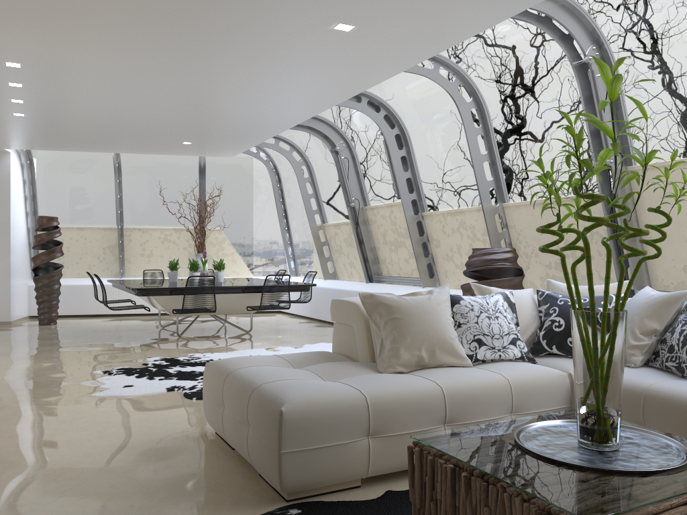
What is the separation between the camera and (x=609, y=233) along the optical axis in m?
5.21

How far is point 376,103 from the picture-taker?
7.68 metres

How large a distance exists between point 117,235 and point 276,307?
16.5ft

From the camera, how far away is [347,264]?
33.9ft

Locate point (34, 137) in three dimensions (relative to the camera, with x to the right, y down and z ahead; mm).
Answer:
(-4558, -1767, 8778)

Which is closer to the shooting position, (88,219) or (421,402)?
(421,402)

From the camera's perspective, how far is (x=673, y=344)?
3.35 m

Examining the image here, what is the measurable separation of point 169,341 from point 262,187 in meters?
4.77

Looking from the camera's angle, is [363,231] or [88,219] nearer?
[363,231]

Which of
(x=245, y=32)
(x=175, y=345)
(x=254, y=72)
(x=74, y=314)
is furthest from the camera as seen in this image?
(x=74, y=314)

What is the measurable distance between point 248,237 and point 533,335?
8851 mm

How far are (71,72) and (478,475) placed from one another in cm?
538

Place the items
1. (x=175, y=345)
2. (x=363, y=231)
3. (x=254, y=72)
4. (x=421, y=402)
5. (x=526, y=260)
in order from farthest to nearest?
(x=363, y=231) → (x=175, y=345) → (x=526, y=260) → (x=254, y=72) → (x=421, y=402)

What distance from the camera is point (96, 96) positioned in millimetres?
6511

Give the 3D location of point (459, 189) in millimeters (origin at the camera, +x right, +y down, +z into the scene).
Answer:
(1421, -831, 7261)

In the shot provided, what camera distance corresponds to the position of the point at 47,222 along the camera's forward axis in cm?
987

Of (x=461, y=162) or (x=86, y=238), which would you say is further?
(x=86, y=238)

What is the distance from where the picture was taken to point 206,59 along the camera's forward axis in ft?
17.4

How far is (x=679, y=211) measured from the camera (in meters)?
2.26

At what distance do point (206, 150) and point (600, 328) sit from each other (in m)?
8.53

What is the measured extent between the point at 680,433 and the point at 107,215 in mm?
10696

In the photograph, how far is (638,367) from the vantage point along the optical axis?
3.51 metres

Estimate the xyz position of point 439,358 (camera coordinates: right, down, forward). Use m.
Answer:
(0.56, 0.59, 3.50)
